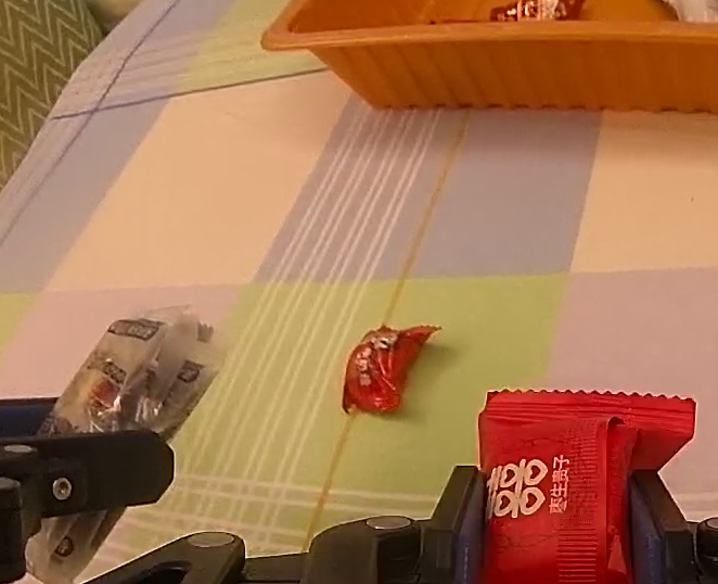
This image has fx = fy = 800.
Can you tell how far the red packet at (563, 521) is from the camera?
roughly 0.122 metres
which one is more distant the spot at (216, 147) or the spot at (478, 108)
the spot at (216, 147)
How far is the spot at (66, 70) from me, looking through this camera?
roughly 1.278 metres
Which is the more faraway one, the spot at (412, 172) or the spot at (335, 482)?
the spot at (412, 172)
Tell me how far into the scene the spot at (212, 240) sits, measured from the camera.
roughly 0.410 metres
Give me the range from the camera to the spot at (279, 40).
roughly 0.389 metres
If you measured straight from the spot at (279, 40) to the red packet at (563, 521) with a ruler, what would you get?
roughly 0.320 metres
